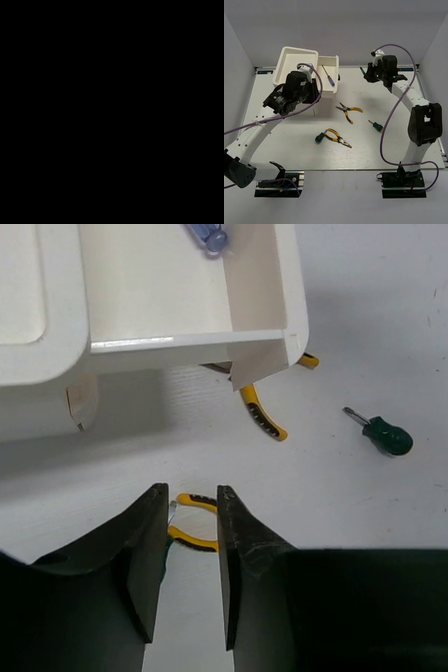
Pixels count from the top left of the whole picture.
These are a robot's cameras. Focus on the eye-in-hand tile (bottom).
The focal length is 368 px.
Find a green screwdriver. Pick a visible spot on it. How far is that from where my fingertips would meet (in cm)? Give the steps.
Where the fingertips would meet: at (191, 492), depth ≈ 14.9 cm
Green screwdriver: at (385, 435), depth ≈ 45.3 cm
Ahead = object depth − fingertip depth = 45.3 − 14.9 = 30.4 cm
Right of the fingertips ≈ 22.9 cm
Down from the fingertips ≈ -3.7 cm
Straight-line distance = √(ahead² + right² + down²) = √(30.4² + 22.9² + (-3.7)²) = 38.2 cm
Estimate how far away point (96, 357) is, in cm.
17.0
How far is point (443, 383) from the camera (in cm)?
51.4
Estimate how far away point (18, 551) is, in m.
0.357
